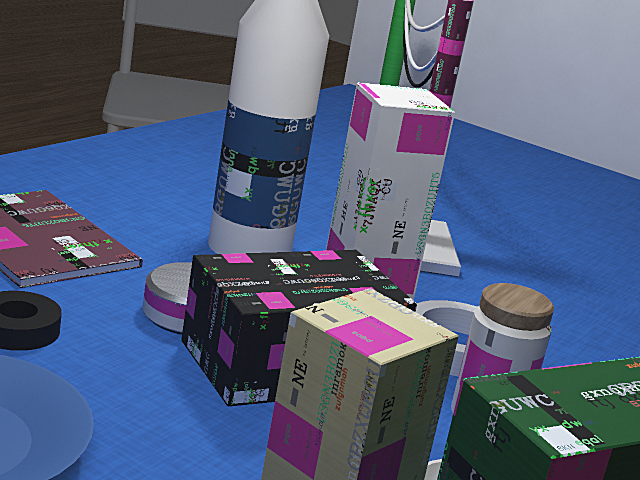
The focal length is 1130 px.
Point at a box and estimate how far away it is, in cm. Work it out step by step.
Position in the image: (391, 178)
Endpoints: (339, 176), (435, 197)
Apparent size = sqrt((435 - 339)^2 + (197 - 176)^2) = 98 px
Actual size: about 9.6 cm
Distance = focal length * actual size / apparent size = 1130 * 9.6 / 98 = 110.7 cm
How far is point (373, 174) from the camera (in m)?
1.004
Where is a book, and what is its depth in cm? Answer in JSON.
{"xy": [54, 242], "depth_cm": 108.4}
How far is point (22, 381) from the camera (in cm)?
83.3
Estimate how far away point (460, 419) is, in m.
0.509
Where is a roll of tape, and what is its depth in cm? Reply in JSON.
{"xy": [28, 320], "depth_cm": 91.1}
